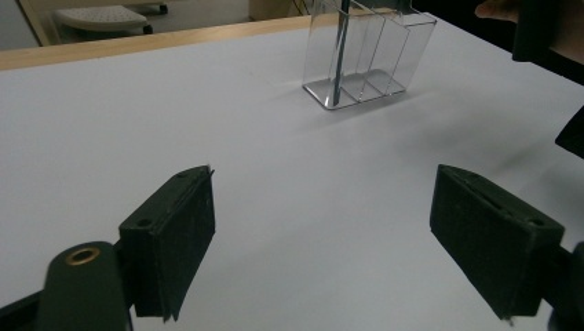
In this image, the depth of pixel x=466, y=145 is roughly 31.1 cm.
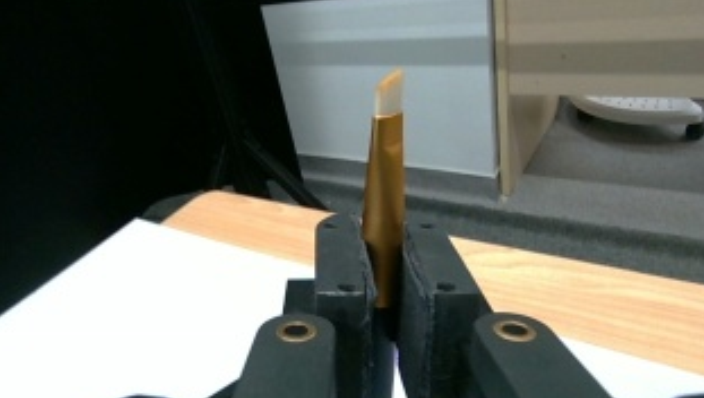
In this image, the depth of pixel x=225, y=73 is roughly 140.9 cm.
